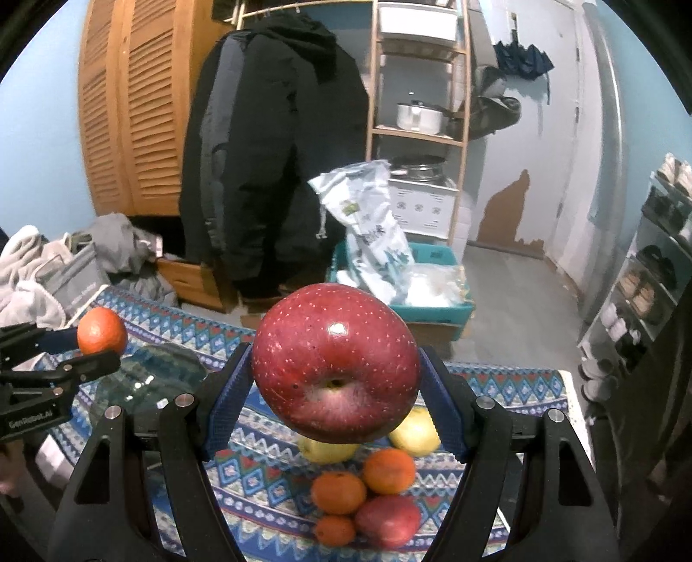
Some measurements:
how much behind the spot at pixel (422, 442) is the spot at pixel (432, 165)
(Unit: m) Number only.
0.508
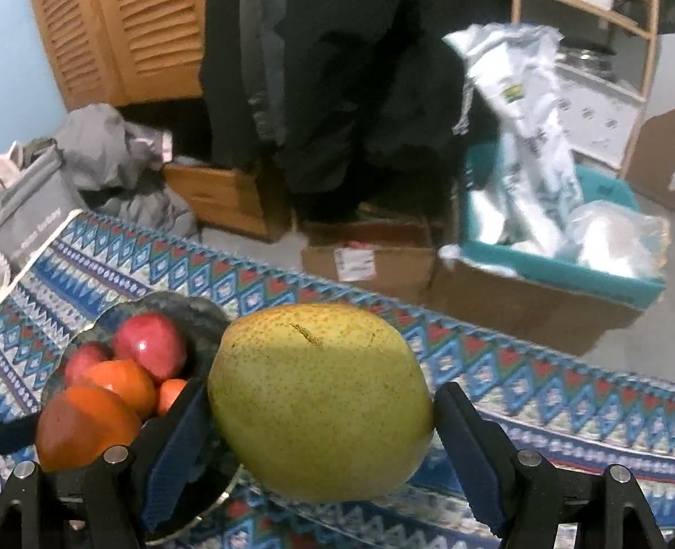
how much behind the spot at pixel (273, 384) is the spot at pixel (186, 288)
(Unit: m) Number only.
0.279
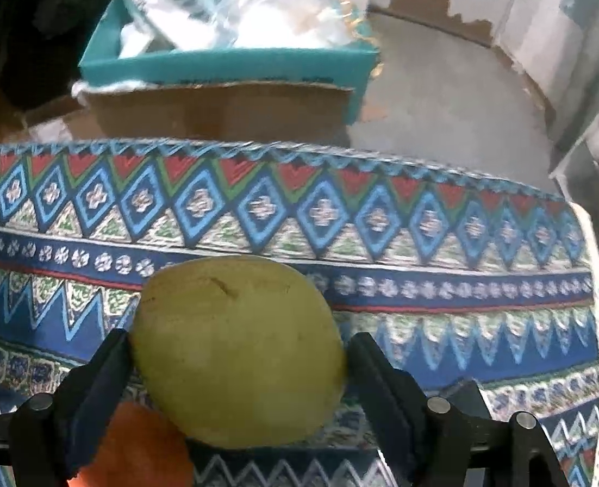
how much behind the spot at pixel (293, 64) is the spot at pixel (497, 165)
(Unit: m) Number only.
0.511
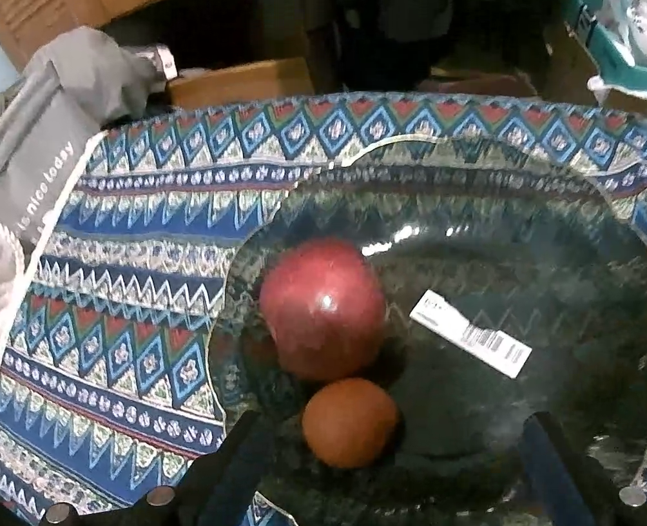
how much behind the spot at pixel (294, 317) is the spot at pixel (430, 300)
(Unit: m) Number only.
0.049
